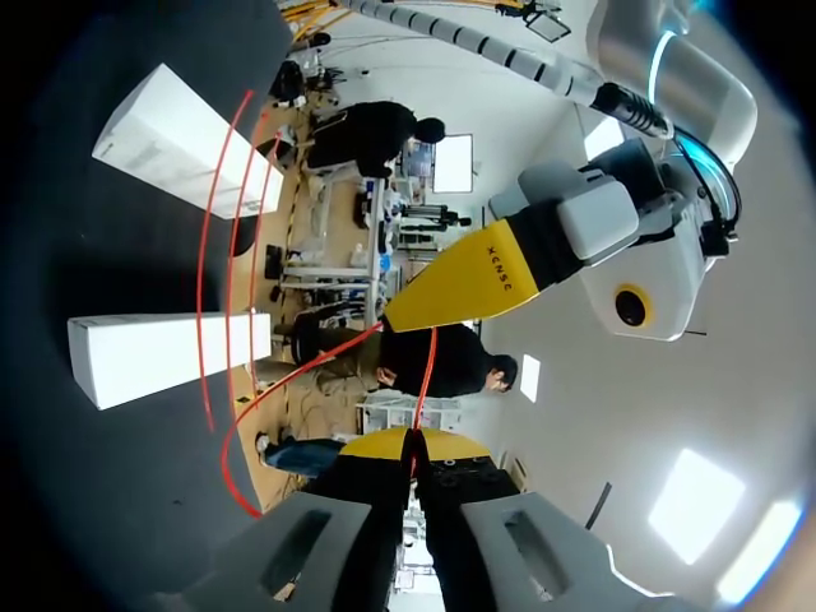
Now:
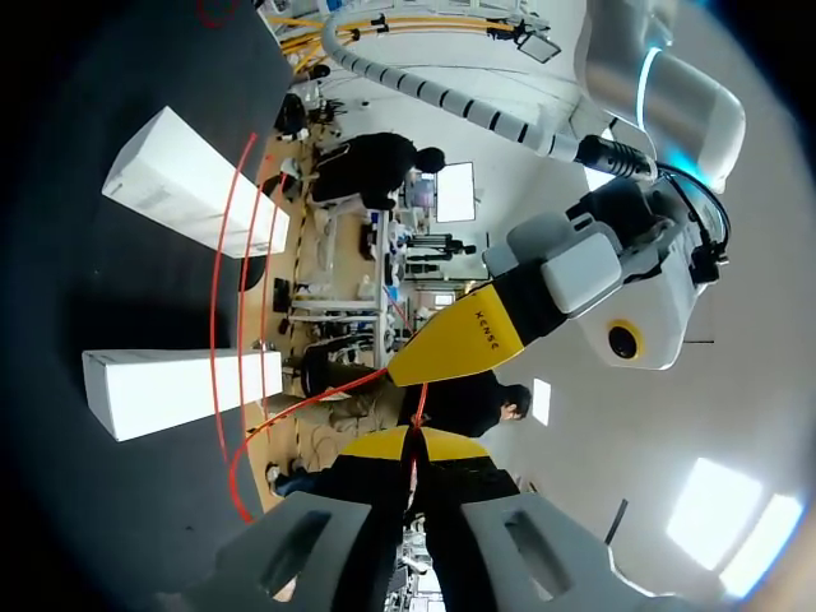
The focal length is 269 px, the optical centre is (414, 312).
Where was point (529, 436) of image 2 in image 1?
[516, 411]
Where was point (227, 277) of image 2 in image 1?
[216, 238]
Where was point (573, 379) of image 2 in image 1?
[562, 357]
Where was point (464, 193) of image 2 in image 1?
[462, 165]
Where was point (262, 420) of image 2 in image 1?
[250, 386]
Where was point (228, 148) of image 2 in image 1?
[223, 105]
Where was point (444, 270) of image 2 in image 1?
[438, 241]
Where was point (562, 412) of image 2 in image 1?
[551, 390]
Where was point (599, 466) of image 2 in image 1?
[585, 446]
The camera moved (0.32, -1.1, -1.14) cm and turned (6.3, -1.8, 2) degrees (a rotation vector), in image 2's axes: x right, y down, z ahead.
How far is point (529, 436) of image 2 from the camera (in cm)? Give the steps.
Same point in image 1: (516, 411)
Lens distortion: too large to triangulate
Estimated depth ≈ 351.4 cm
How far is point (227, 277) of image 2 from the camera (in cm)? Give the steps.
Same point in image 1: (216, 238)
Lens distortion: too large to triangulate
Estimated depth ≈ 36.5 cm
